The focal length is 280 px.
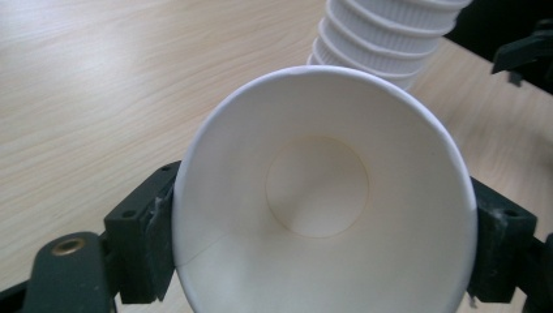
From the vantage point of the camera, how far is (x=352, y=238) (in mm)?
105

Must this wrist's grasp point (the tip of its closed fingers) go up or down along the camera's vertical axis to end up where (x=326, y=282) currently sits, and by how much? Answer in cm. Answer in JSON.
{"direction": "down", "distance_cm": 3.3}

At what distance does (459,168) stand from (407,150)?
0.016 m

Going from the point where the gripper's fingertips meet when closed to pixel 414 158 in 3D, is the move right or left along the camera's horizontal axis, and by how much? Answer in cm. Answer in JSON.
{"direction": "right", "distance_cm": 3.0}

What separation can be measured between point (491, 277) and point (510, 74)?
0.562 metres

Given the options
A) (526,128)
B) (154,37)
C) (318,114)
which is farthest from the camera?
(526,128)

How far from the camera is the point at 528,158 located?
0.340 meters

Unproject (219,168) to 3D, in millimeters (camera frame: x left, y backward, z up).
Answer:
(17, -86, -4)

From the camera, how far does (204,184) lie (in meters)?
0.083

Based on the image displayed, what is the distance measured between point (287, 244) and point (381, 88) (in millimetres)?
67

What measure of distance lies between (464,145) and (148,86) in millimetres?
355

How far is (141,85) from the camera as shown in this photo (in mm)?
276

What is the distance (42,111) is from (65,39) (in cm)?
10.8

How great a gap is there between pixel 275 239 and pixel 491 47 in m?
0.674

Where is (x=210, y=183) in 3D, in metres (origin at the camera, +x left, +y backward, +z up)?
(0.020, -0.085, -0.008)

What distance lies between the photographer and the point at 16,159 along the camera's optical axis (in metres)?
0.202

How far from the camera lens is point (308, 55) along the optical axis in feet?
1.243

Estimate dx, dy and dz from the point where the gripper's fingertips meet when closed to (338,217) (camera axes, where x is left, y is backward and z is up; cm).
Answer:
(-1.5, -0.1, -1.7)

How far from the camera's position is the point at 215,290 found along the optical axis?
0.261 feet

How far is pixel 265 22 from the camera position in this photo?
408mm

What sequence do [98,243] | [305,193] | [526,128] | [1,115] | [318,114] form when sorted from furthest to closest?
[526,128] → [1,115] → [305,193] → [318,114] → [98,243]

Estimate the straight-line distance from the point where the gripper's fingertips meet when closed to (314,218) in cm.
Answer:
1.9

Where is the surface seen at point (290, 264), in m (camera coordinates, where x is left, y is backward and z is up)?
(-0.005, -0.098, -0.037)

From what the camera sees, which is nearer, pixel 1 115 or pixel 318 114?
pixel 318 114

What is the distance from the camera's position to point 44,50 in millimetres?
277

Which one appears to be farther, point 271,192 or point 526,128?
point 526,128

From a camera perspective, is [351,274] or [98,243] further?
[351,274]
